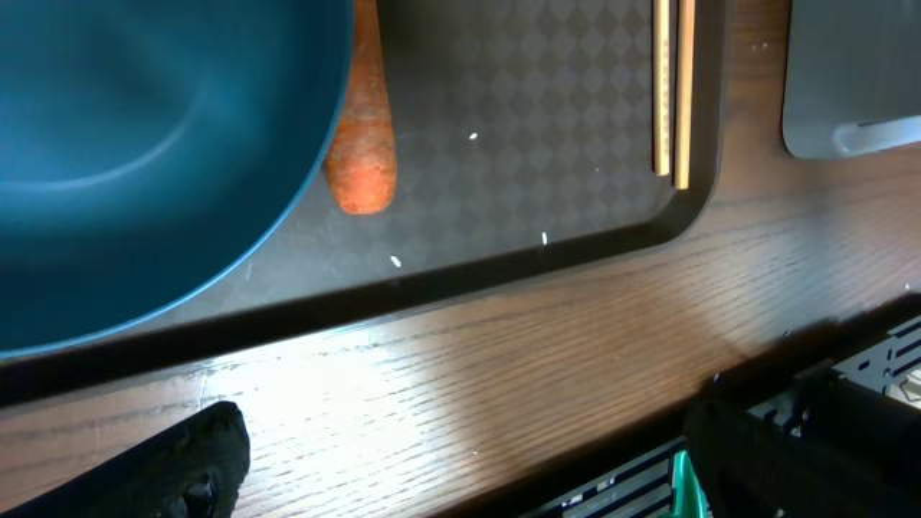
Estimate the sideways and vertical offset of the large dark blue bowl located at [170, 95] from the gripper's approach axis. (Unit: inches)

4.2 in to the left, 2.0 in up

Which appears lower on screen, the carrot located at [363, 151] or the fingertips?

the fingertips

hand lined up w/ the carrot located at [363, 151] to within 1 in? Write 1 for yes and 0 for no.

0

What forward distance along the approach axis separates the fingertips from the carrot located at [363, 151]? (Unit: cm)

10.5 cm

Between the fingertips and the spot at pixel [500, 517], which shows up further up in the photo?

the fingertips

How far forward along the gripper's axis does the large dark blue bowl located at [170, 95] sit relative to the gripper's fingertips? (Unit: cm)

10.7 cm

